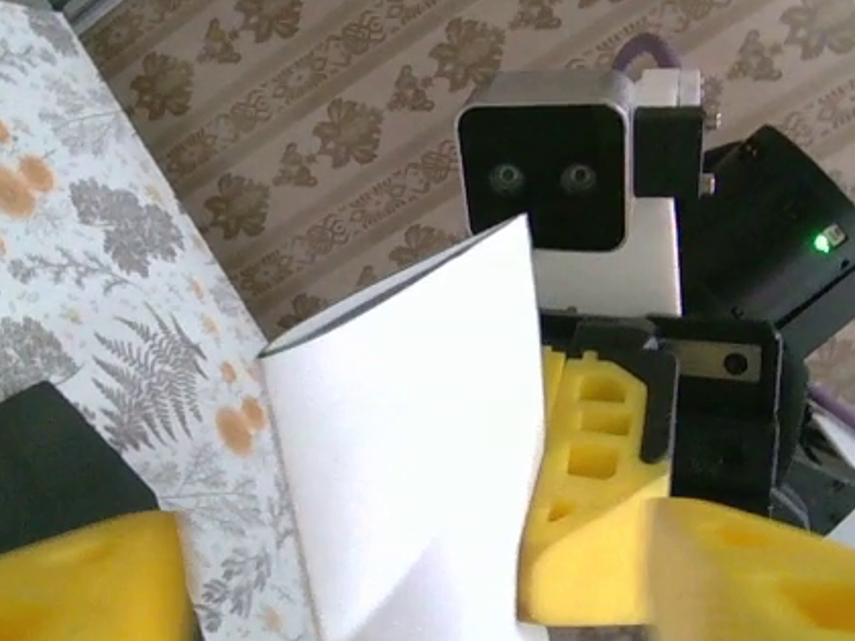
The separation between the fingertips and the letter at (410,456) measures 0.013 meters.
